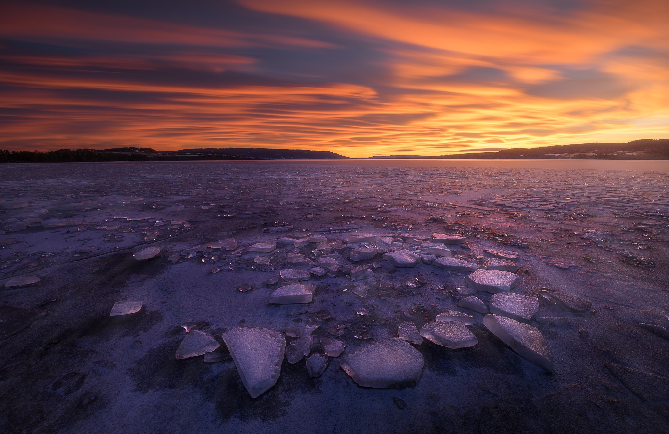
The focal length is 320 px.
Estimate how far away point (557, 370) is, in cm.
131.6
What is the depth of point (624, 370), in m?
1.31
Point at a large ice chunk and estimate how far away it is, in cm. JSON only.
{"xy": [384, 364], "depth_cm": 132.5}
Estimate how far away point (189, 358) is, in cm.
138.8
